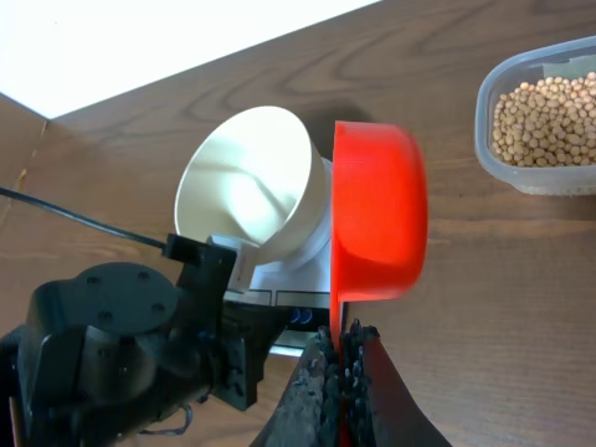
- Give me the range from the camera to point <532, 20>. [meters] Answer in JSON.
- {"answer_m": 0.398}
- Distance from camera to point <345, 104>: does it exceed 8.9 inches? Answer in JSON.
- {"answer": true}
